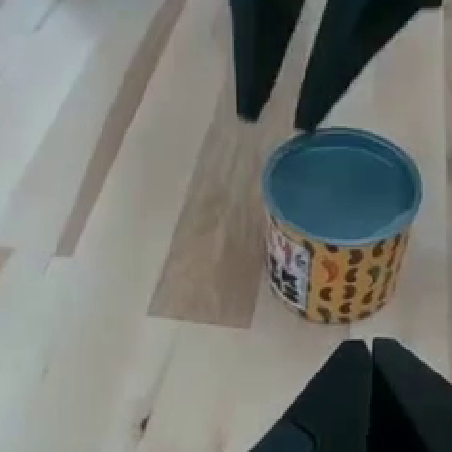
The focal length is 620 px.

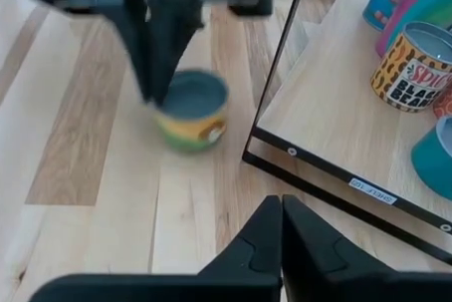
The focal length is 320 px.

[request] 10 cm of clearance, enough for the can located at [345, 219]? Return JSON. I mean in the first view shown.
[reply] {"value": true}
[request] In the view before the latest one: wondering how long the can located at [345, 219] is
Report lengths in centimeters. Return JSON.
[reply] {"value_cm": 8.4}
